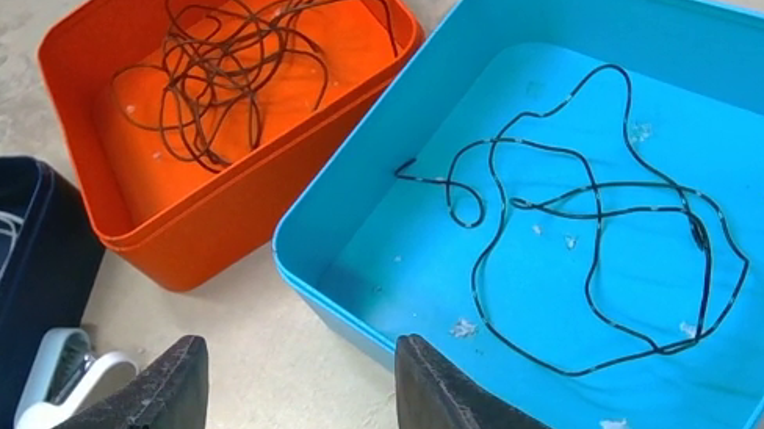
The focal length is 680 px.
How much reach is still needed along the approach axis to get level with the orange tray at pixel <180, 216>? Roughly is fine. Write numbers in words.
Fourteen centimetres.
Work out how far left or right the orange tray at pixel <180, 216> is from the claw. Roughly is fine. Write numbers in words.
Left: six centimetres.
